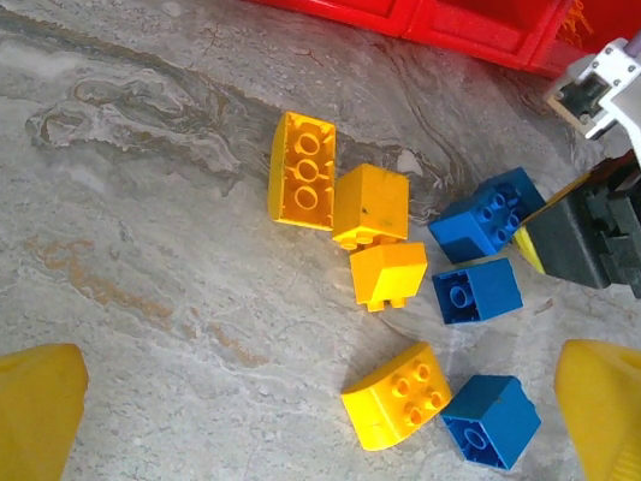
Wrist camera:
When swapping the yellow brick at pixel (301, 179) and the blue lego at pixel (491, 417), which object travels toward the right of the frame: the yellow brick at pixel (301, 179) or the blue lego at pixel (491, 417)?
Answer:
the yellow brick
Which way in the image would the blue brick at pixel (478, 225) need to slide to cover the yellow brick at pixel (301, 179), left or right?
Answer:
left
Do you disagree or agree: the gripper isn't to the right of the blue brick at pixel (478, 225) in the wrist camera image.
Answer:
agree
